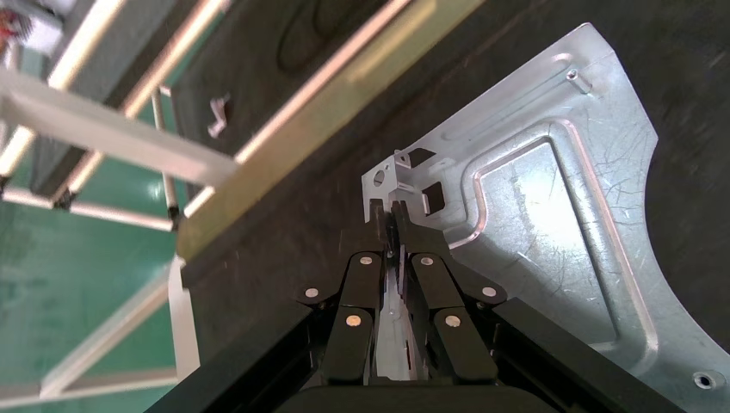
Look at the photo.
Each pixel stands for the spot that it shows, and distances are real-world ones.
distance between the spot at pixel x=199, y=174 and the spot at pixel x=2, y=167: 23.6 inches
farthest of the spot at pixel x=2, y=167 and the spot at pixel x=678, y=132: The spot at pixel x=2, y=167
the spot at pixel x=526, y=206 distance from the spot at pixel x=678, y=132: 2.6 inches
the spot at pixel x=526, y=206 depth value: 7.0 inches
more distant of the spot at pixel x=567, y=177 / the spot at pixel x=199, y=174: The spot at pixel x=199, y=174
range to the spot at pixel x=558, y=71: 7.1 inches
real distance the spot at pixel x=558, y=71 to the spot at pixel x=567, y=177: 2.1 inches
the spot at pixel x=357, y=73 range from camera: 10.9 inches
